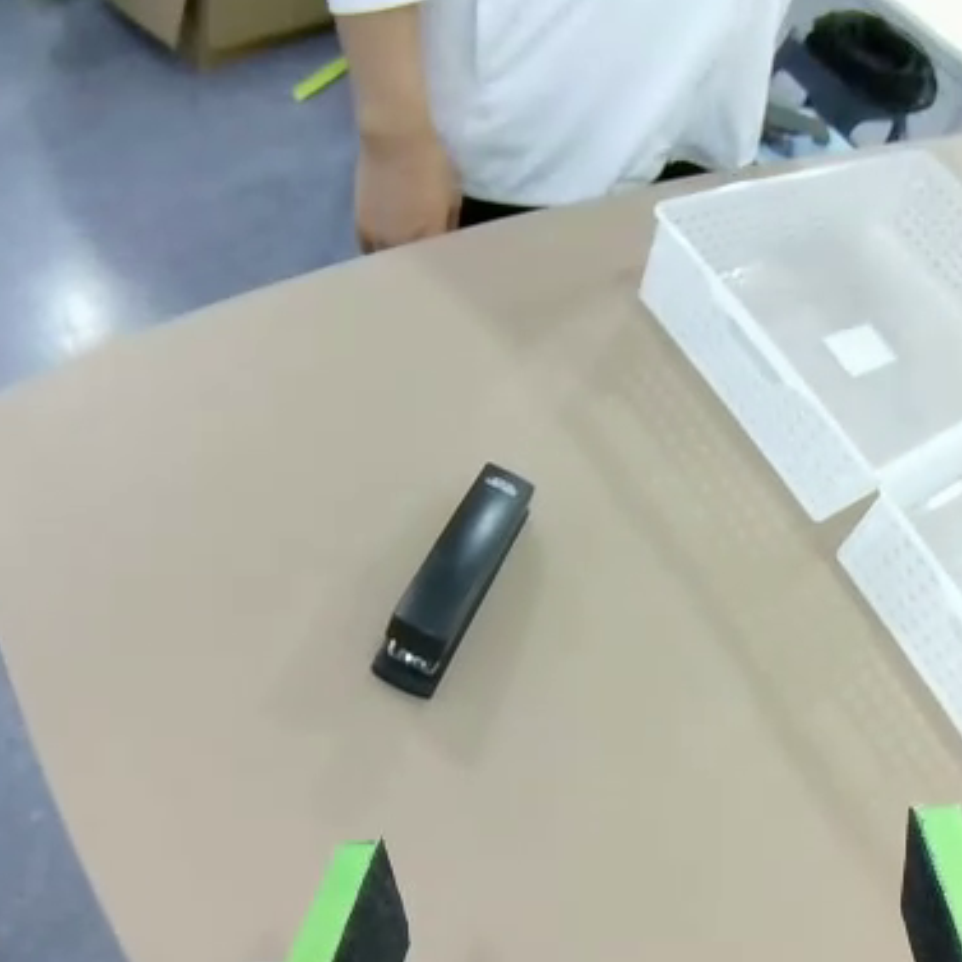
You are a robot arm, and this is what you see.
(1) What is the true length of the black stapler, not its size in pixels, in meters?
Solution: 0.119
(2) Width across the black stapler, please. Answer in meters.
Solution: 0.030
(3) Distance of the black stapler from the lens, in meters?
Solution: 0.404
